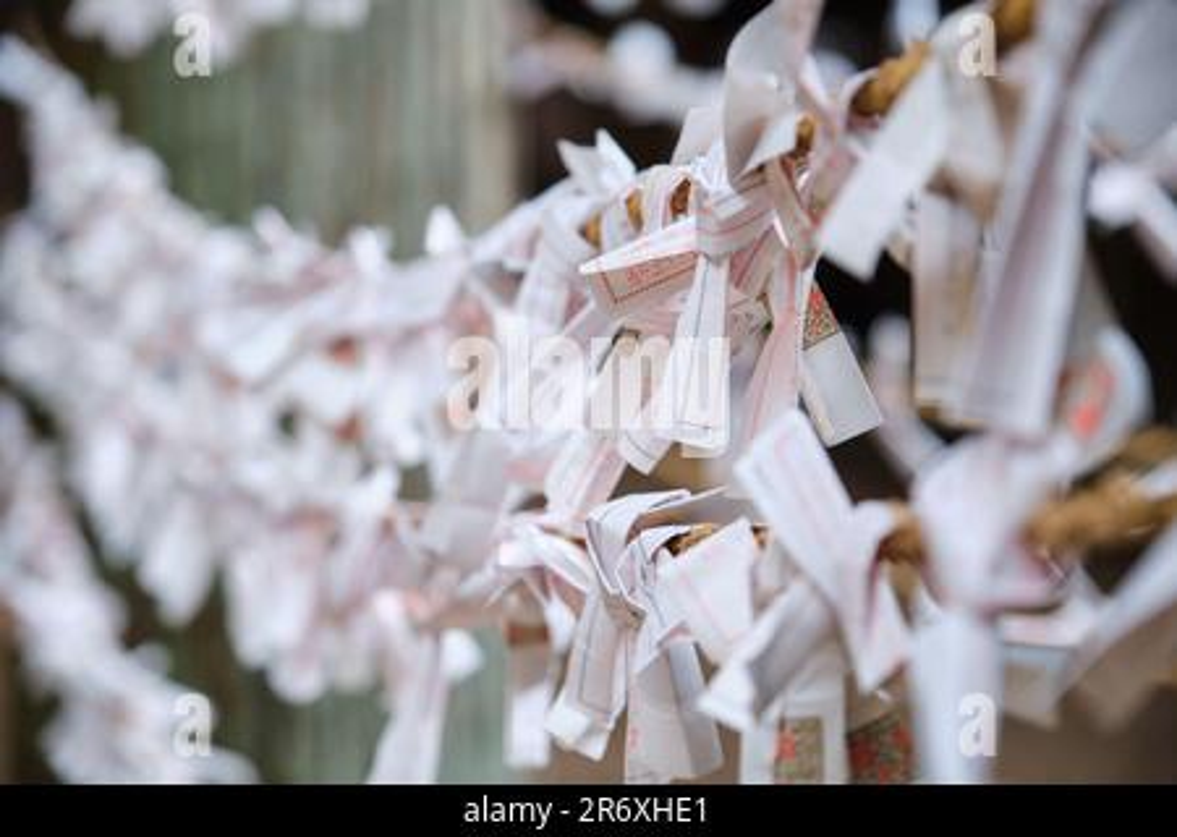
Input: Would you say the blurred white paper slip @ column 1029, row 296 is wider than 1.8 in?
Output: no
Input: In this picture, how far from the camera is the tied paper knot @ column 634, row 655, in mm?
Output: 718 mm
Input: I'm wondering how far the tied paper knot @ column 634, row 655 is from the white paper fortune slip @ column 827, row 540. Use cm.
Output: 13.9 cm
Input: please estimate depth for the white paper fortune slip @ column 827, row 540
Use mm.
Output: 593 mm
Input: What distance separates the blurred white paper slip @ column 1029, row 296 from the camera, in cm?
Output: 53.7 cm
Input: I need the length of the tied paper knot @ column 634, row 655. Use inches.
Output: 3.2 in
